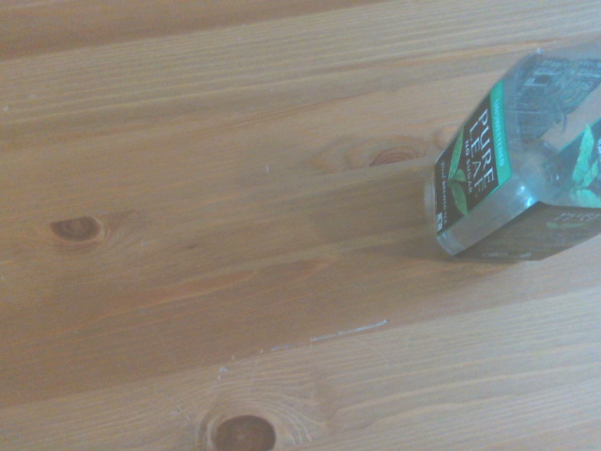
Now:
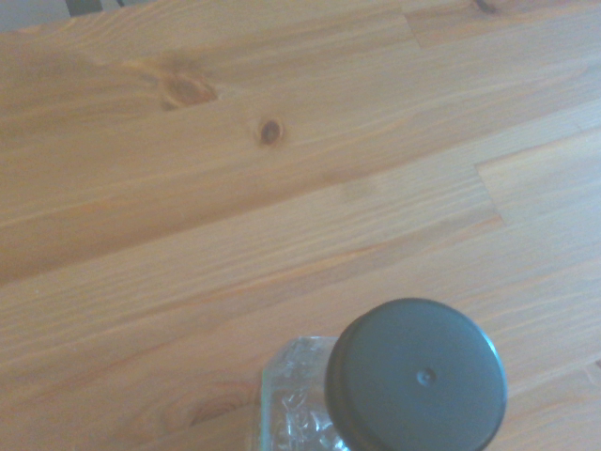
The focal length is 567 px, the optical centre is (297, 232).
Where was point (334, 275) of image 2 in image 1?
[514, 59]
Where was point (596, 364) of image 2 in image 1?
out of view
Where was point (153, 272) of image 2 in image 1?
[343, 34]
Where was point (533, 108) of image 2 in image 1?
out of view
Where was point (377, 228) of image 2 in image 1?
[560, 23]
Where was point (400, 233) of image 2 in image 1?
[583, 30]
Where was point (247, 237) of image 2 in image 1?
[432, 15]
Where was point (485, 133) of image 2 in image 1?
out of view
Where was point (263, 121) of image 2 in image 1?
out of view
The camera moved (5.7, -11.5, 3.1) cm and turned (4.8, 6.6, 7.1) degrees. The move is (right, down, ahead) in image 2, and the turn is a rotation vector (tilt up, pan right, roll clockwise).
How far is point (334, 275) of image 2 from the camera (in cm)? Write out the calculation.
In image 1: (514, 59)
Lens distortion: small
Without the rotation = (514, 59) rotated by (-4.8, -6.6, -7.1) degrees = (420, 95)
Shift in y = 95 - 275 = -180 px
Pixels from centre = 95 - 232 = -137 px
Depth = (focal length · move down - pixels from centre · move ahead) / shift = (567 · (-11.5) - (-137) · 3.1) / (-180) = (-6520.5 - (-424.7)) / (-180) = -6095.8 / (-180) = 33.9 cm
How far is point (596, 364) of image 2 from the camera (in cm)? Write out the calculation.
In image 1: out of view, so can't triangulate
Estimated depth ≈ 34.1 cm
